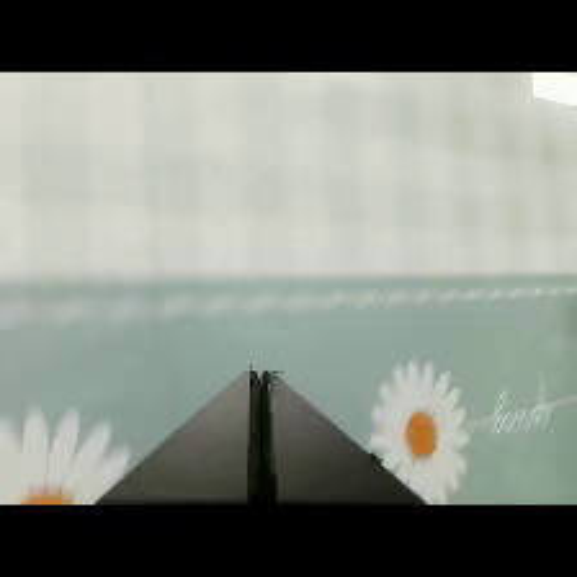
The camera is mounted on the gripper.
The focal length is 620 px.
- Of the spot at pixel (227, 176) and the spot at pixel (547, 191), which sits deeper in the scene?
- The spot at pixel (547, 191)
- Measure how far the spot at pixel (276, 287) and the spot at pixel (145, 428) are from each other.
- 5.6 in
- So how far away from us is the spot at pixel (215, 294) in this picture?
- 17.0 in
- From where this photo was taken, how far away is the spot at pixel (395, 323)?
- 20.7 in
